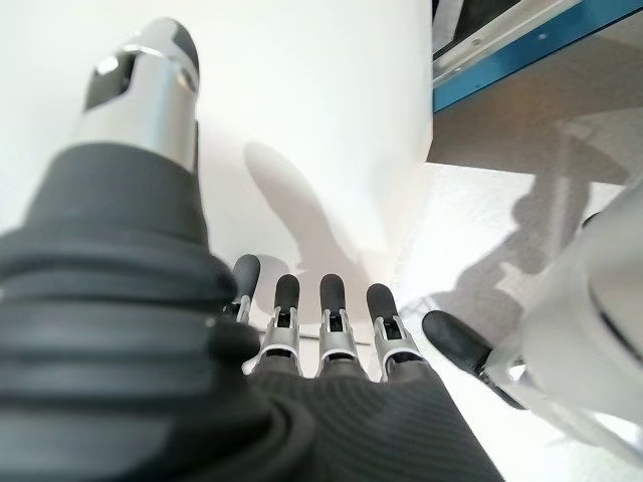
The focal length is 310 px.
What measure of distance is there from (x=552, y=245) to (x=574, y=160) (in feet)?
0.541

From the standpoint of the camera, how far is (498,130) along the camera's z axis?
0.618m

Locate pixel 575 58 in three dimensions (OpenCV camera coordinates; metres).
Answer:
(0.532, -0.315, 0.631)

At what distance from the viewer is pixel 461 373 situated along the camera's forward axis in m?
0.506

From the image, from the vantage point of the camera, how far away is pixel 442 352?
50.5cm

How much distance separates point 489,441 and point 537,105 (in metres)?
0.583

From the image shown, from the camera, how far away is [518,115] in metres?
0.618

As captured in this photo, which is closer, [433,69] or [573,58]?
[433,69]

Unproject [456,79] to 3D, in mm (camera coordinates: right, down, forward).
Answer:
(221, -200, 457)

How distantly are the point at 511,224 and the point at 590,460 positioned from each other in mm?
342

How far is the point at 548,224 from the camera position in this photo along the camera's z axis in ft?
1.779

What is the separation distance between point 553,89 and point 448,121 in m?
0.190

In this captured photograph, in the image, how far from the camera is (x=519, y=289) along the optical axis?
51.9cm

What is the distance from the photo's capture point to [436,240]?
0.575 meters

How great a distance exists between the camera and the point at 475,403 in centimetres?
48.8

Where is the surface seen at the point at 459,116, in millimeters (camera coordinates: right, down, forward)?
(320, -210, 647)

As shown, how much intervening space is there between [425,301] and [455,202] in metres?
0.192

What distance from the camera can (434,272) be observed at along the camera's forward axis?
55.9 cm

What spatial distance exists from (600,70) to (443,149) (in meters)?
0.315
